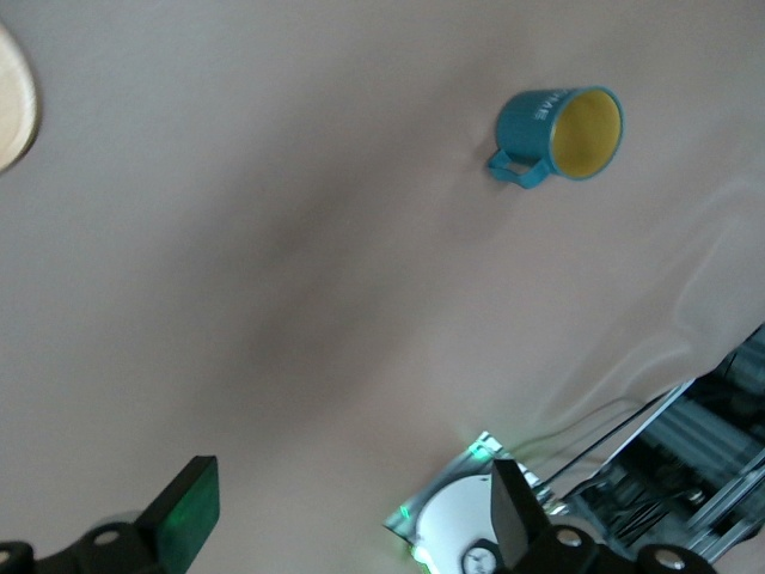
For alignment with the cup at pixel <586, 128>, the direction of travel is right.
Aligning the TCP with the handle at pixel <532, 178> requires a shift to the right.
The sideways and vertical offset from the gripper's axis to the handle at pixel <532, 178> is 15cm right and 14cm up.
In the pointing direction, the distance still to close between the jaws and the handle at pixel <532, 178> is 28cm.
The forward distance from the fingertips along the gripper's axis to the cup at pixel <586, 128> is 30cm.
